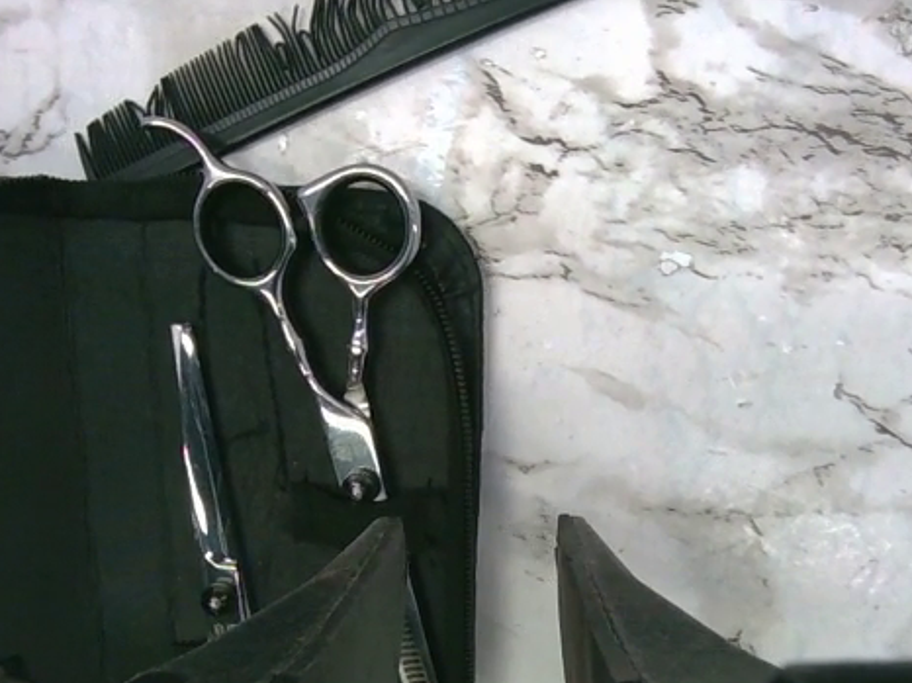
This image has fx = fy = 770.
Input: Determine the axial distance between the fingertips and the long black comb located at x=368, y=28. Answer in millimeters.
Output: approx. 105 mm
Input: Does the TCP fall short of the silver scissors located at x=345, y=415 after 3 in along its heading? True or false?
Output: false
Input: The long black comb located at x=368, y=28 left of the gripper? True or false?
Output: true
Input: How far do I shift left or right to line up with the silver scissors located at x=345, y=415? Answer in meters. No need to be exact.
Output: 0.03 m to the left
